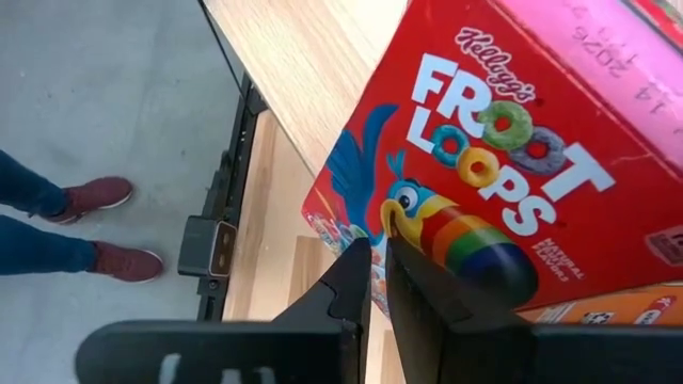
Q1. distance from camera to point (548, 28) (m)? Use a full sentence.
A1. The range from the camera to point (548, 28) is 0.067 metres.

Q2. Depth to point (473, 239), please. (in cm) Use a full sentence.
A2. The estimated depth of point (473, 239) from the camera is 9.5 centimetres.

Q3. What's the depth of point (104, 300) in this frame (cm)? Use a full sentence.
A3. Point (104, 300) sits 108.9 centimetres from the camera.

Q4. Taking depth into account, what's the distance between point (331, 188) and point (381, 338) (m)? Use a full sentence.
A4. The vector from point (331, 188) to point (381, 338) has a length of 0.215 metres.

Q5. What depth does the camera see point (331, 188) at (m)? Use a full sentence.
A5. Point (331, 188) is at a depth of 0.128 metres.

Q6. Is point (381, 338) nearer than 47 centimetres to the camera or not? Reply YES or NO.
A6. YES

